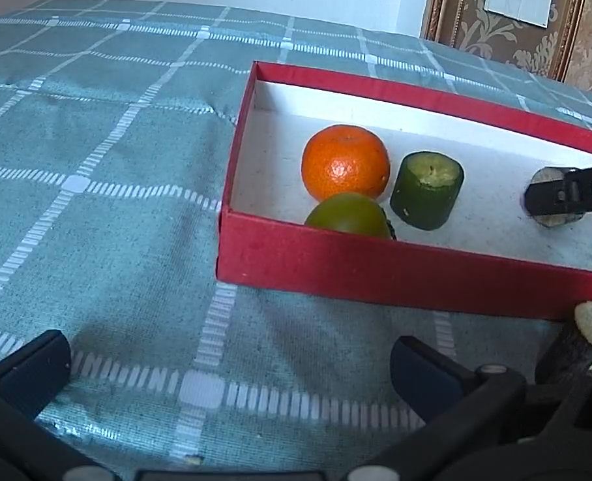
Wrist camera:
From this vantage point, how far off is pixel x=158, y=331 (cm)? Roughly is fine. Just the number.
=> 16
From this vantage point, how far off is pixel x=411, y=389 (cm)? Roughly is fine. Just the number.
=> 13
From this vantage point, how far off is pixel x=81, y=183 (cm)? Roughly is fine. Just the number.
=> 23
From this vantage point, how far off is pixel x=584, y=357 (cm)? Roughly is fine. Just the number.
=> 15
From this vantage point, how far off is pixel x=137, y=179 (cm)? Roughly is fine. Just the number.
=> 24
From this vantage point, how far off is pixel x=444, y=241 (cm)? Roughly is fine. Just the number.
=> 24
